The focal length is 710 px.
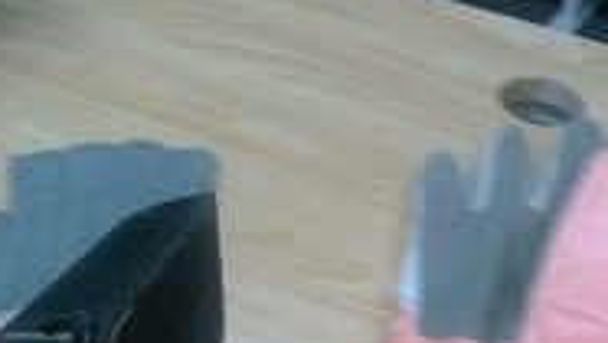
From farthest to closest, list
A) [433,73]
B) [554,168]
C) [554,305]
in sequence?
[433,73] > [554,168] > [554,305]

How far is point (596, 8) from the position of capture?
1.71 m

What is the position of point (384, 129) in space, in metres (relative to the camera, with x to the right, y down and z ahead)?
(0.044, -0.023, 0.381)

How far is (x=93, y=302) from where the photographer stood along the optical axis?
69 mm

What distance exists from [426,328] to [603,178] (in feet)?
0.30

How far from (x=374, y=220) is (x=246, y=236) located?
5.8cm

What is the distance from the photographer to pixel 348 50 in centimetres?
44.4

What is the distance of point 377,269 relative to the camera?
0.30m

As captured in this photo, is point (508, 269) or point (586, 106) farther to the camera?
point (586, 106)

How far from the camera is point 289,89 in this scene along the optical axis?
0.41 metres

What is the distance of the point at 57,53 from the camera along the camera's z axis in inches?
17.51

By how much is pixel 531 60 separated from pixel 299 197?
7.43 inches

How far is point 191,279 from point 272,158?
281 millimetres

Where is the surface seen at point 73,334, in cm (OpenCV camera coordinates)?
(-1.9, 1.4, 6.4)

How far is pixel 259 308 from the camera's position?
0.29 meters

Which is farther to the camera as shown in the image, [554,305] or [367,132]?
[367,132]

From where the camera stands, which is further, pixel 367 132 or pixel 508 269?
pixel 367 132

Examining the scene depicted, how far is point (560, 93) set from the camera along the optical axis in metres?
0.41

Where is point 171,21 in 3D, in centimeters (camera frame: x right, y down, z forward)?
(-8.1, -9.5, 47.3)

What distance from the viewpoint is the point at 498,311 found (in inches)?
9.27

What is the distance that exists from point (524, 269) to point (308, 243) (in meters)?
0.10

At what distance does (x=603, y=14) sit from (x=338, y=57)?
1478mm

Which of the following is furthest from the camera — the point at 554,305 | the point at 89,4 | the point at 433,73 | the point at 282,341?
the point at 89,4
